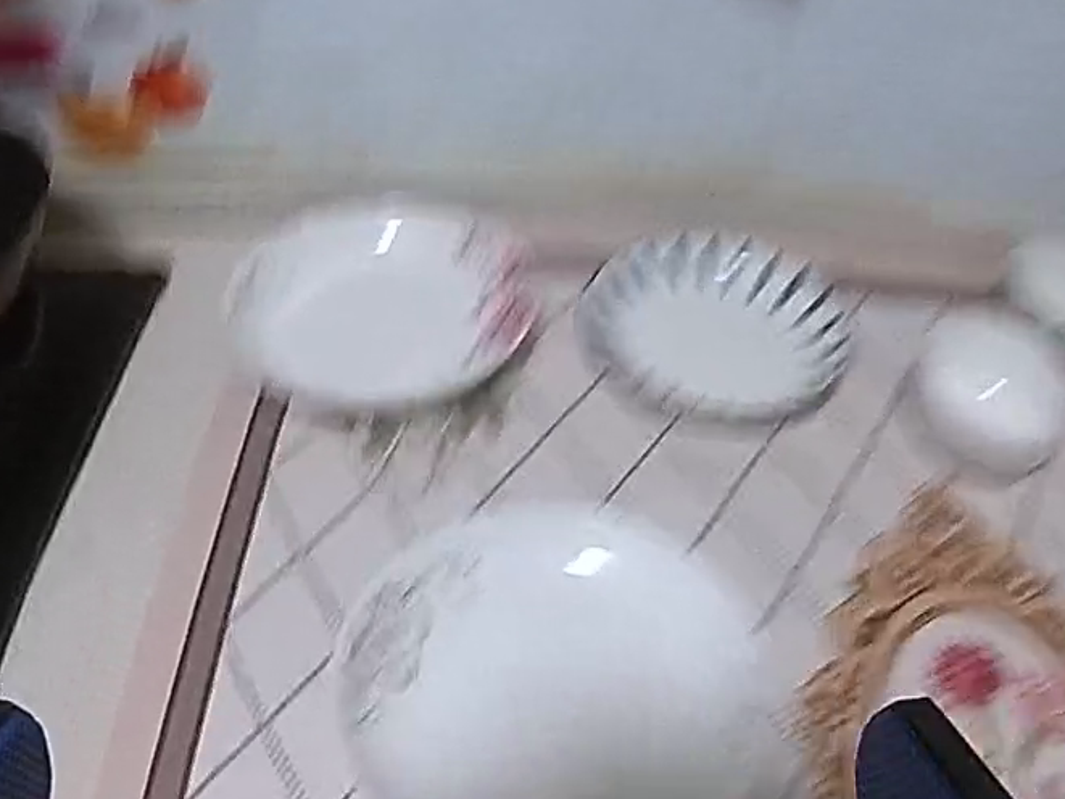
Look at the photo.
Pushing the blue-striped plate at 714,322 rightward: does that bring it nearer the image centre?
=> No
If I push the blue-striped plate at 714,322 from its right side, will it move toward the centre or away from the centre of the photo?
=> Toward the centre
